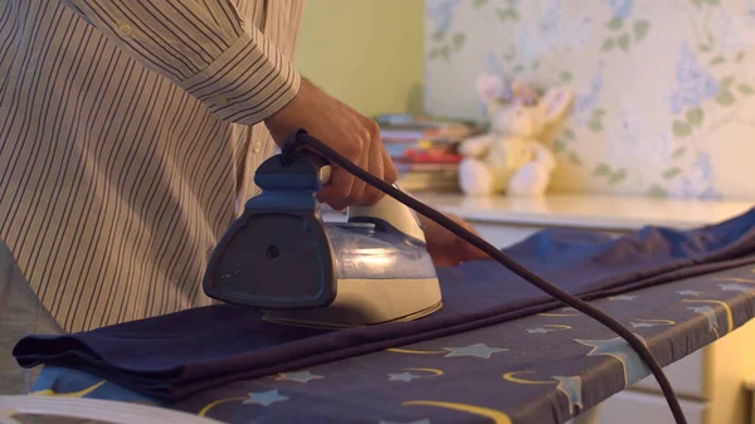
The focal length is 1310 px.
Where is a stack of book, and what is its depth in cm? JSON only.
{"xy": [424, 150], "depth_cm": 276.5}
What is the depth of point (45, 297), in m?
1.241
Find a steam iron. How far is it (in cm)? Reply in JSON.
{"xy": [321, 254], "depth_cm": 107.0}
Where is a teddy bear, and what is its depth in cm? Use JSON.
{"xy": [512, 140], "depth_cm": 280.3}
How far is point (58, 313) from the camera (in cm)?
125.0
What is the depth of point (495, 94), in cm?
290.5
